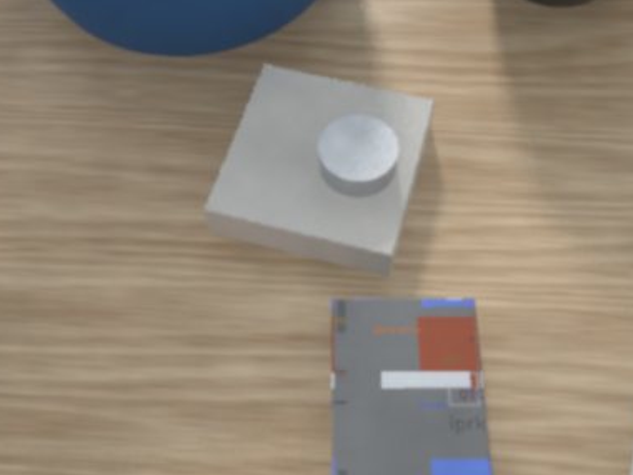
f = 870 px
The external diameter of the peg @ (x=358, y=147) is 3.0cm.
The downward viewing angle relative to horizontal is 62 deg.
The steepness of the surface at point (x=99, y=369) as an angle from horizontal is 0 deg.
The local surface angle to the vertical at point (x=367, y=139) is 90 deg.
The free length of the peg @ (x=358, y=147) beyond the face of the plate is 1.1cm.
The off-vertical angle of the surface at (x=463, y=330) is 90 deg.
